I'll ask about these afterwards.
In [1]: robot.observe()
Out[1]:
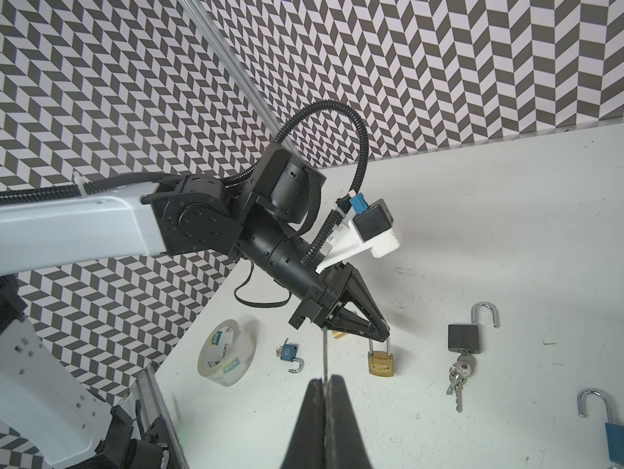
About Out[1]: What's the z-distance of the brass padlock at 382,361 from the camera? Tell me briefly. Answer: Depth: 0.323 m.
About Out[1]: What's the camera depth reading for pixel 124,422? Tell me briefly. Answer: Its depth is about 0.402 m.
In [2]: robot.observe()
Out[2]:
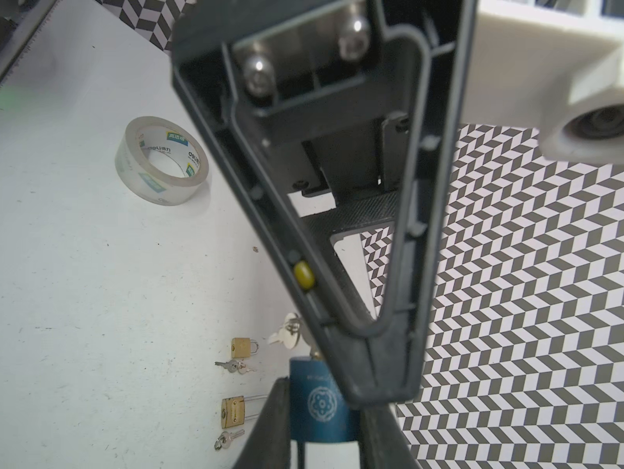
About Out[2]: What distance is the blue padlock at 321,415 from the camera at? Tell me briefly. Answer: Looks like 0.077 m.
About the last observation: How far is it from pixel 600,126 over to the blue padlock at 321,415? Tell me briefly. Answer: About 0.129 m.
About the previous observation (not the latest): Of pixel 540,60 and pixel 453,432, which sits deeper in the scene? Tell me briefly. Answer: Probably pixel 540,60.
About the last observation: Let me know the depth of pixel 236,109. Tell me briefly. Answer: I'd say 0.060 m.
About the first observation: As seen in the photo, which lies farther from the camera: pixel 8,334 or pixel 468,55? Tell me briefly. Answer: That's pixel 468,55.
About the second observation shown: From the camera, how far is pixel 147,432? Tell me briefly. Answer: Maybe 0.256 m.
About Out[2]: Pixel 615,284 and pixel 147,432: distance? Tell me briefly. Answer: approx 0.705 m
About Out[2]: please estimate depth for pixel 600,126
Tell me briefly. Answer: 0.087 m from the camera.
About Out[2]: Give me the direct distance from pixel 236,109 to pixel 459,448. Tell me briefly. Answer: Straight line: 0.676 m.
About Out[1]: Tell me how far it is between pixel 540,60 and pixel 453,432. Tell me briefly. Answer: They're about 0.485 m apart.
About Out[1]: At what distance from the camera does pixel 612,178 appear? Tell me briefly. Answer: Roughly 0.320 m.
